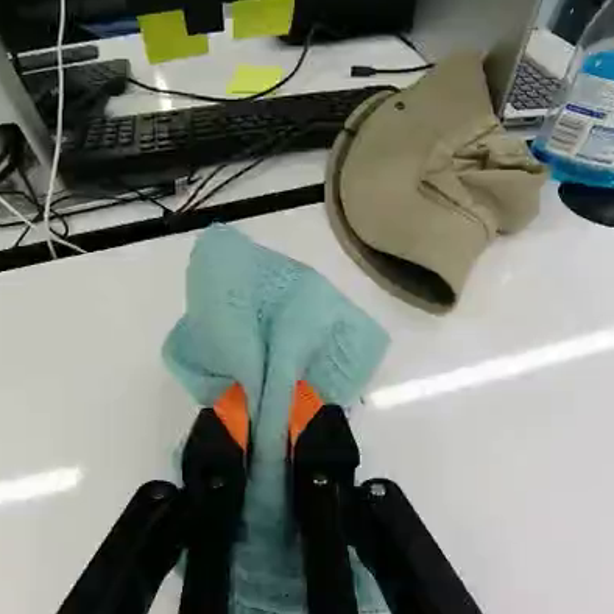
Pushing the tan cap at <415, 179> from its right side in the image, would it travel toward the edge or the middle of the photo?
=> the middle
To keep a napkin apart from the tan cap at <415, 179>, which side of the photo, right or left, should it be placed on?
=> left
